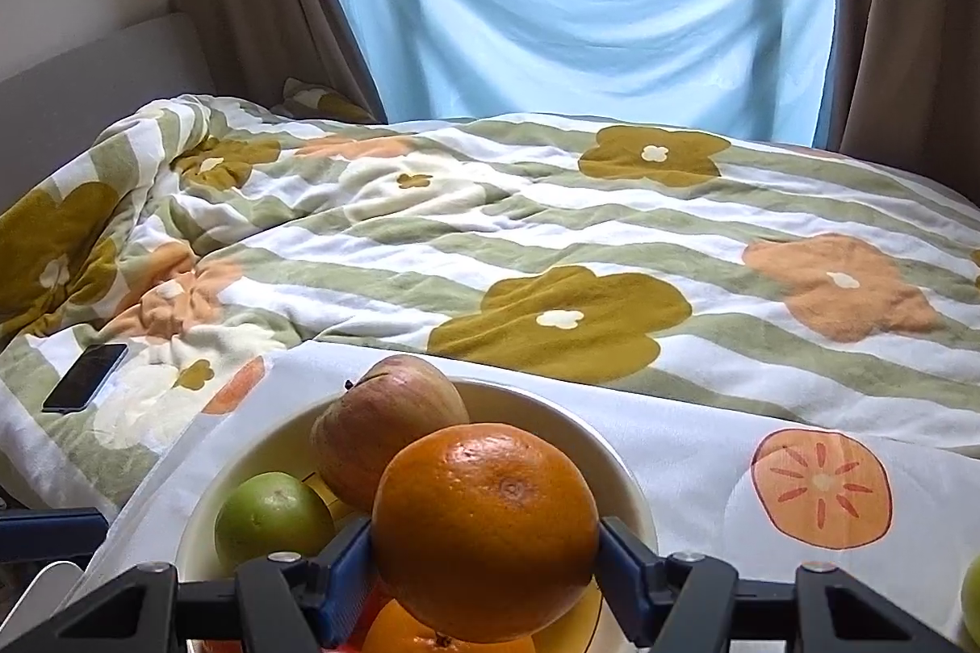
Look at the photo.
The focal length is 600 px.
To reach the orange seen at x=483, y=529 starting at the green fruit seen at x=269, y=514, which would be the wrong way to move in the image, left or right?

left

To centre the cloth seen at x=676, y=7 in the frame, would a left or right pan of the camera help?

right

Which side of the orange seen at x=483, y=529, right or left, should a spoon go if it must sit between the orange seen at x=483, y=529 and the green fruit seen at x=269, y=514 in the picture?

left

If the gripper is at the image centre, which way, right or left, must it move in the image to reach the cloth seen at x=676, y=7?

right

